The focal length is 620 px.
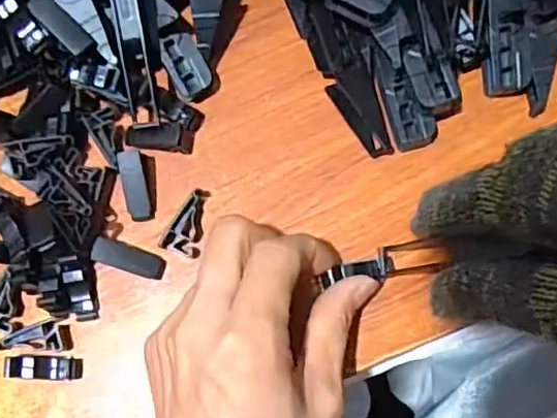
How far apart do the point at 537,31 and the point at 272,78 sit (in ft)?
0.369

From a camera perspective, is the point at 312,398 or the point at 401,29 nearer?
the point at 312,398

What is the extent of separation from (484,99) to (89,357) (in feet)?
0.675

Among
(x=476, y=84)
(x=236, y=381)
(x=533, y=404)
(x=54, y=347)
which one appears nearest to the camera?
(x=236, y=381)

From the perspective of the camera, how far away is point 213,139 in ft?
0.927

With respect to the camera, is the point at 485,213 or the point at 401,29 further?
the point at 401,29

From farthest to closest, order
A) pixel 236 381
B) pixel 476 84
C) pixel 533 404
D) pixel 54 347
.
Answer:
pixel 533 404 > pixel 476 84 > pixel 54 347 > pixel 236 381

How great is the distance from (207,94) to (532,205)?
6.09 inches

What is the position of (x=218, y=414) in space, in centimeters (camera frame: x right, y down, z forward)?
(-2.0, 6.8, 19.7)

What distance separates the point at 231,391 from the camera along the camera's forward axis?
0.196 m

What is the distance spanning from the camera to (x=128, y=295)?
26.7 centimetres

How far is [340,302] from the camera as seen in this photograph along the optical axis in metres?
0.238

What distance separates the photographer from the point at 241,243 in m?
0.227

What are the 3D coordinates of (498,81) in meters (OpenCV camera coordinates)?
(0.091, -0.053, 0.272)

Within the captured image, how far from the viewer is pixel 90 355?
26.0 cm

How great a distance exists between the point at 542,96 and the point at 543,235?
0.341 ft

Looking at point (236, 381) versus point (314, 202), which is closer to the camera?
point (236, 381)

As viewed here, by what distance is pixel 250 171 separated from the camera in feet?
0.917

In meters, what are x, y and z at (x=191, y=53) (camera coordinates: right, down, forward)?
(-0.038, -0.068, 0.276)

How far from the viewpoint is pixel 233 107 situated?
28.6 cm

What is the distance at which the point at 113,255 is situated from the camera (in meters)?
0.261

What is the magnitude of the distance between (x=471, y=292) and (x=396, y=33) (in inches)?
4.43

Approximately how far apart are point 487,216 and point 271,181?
0.342ft
